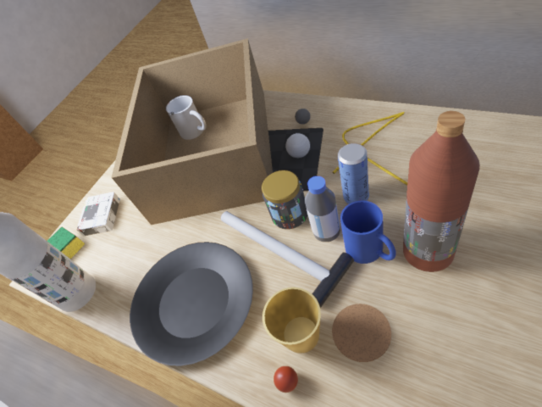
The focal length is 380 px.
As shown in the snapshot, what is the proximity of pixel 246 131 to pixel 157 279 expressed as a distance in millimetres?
449

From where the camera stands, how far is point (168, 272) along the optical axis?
786 millimetres

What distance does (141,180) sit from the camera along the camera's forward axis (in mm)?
772

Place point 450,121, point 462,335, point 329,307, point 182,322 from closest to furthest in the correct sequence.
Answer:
1. point 450,121
2. point 462,335
3. point 329,307
4. point 182,322

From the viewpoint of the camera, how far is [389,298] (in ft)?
2.162

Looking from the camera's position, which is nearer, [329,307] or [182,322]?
[329,307]

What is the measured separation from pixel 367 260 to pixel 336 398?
23.9 cm

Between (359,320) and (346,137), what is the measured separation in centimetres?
44.9

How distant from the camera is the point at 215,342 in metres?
0.666

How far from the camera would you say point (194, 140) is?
104.0cm

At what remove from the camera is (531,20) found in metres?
0.859

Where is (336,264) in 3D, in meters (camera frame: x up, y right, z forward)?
(-0.111, 0.119, 0.691)

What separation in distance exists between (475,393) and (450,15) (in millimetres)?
830

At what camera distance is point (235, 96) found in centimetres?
108.8

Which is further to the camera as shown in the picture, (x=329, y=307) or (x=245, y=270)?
(x=245, y=270)

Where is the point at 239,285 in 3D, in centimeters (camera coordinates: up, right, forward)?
(-15.6, -6.1, 72.8)

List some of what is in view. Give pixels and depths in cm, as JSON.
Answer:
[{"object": "can", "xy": [354, 173], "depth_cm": 70.8}, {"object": "mug", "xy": [367, 242], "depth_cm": 64.9}, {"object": "ball", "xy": [302, 116], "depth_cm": 95.2}]

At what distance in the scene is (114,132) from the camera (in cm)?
263.0
